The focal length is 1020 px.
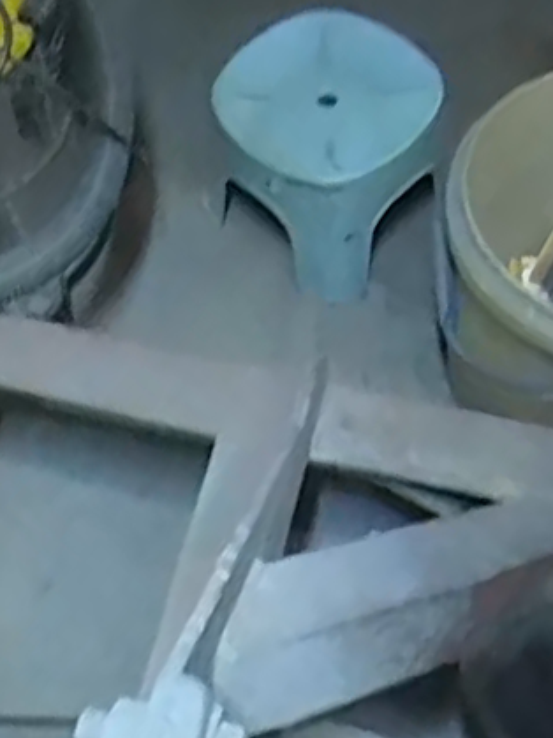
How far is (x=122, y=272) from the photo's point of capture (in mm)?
1098

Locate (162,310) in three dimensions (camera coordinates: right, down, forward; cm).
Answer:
(-12.1, -6.2, 108.5)

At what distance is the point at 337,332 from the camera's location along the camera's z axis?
107.7 cm

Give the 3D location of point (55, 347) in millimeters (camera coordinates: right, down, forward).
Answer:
(-165, -16, 764)

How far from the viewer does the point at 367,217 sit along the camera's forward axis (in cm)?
99.7

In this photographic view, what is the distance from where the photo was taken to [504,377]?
2.693ft

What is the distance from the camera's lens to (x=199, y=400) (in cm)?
74.9

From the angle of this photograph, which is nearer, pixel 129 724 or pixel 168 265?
pixel 129 724

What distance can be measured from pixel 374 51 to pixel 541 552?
0.541 metres

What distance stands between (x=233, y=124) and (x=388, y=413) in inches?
14.50

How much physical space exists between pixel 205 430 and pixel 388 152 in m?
0.354

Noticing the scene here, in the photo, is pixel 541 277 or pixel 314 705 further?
pixel 541 277

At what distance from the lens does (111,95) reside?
822mm

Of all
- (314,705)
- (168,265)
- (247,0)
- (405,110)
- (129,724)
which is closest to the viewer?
(129,724)

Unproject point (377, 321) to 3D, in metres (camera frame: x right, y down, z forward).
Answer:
(0.107, -0.051, 1.080)

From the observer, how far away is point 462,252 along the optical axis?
31.53 inches

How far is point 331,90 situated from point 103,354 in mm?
388

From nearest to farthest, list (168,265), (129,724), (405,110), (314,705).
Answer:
(129,724) < (314,705) < (405,110) < (168,265)

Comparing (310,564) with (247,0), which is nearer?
(310,564)

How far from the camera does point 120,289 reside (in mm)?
1103

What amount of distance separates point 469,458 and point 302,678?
0.228 meters

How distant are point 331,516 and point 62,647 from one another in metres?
0.273

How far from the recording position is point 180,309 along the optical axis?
3.542 ft
